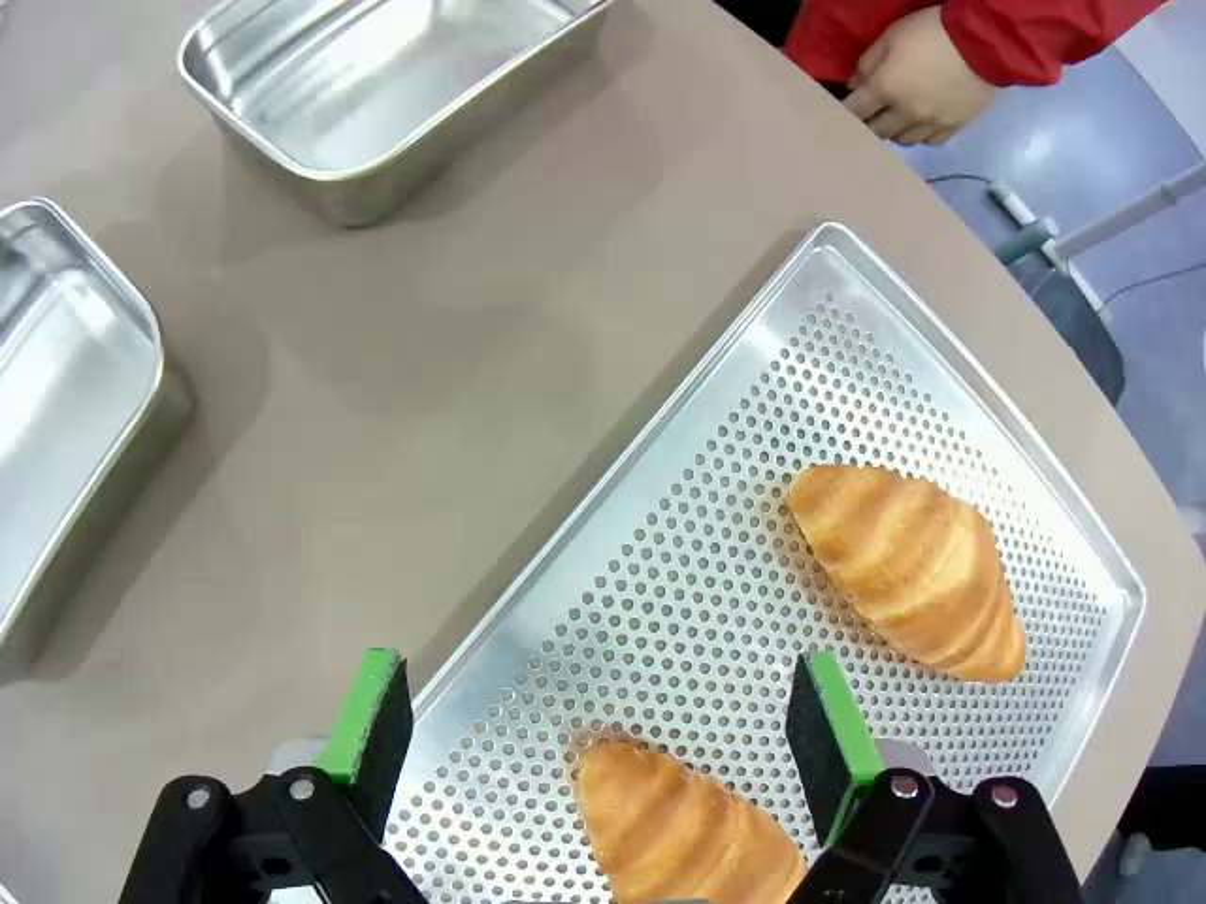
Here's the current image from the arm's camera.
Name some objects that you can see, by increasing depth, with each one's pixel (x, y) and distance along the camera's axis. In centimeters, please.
1. croissant: [658, 827], 22.0 cm
2. rectangular metal pan: [91, 396], 22.7 cm
3. croissant: [918, 562], 24.6 cm
4. perforated metal tray: [673, 609], 26.8 cm
5. rectangular metal pan: [357, 104], 27.2 cm

